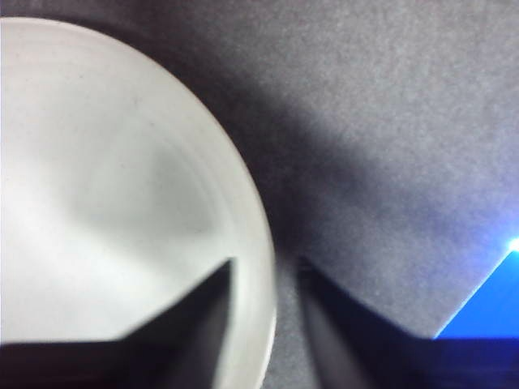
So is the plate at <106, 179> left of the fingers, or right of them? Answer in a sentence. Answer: To center on the plate at <106, 179>, the arm must translate left.
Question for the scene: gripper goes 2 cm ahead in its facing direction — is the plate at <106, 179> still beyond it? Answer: Yes
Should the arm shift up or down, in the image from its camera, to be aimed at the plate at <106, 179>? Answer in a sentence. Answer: Judging by the wrist camera, the tool tip reaches alignment with the plate at <106, 179> by moving up.
